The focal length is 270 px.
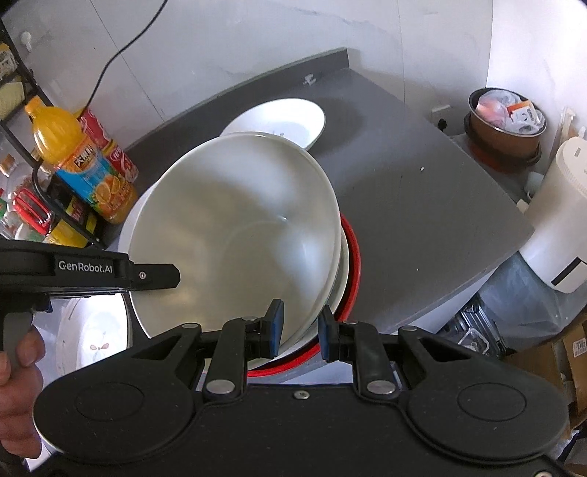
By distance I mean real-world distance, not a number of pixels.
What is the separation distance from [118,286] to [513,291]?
680 mm

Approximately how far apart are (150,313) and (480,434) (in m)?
0.179

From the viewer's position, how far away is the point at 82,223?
359 mm

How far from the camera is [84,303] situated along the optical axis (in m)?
0.325

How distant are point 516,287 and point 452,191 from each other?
0.371 metres

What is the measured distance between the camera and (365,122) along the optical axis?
39.7 centimetres

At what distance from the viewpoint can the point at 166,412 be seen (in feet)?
0.144

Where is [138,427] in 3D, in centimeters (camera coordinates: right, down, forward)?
(-3.2, 3.6, 3.7)

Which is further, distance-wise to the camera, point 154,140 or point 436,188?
point 154,140

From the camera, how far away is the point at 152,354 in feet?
0.235

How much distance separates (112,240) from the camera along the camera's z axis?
410mm

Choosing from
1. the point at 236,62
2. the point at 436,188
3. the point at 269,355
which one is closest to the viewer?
the point at 269,355

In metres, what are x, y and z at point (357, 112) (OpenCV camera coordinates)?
(0.093, -0.217, 0.415)

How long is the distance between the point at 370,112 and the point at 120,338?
0.509 metres

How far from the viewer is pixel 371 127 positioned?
0.388 m

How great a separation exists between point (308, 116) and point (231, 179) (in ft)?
0.906

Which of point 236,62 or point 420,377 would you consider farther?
point 236,62

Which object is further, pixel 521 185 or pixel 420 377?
pixel 521 185

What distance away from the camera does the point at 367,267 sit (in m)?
0.280

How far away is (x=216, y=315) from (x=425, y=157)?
0.320m

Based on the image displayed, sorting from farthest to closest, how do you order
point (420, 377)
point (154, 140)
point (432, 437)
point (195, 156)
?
point (154, 140) → point (195, 156) → point (420, 377) → point (432, 437)

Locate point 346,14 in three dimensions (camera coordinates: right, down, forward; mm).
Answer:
(95, -478, 420)

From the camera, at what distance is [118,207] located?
1.302 ft
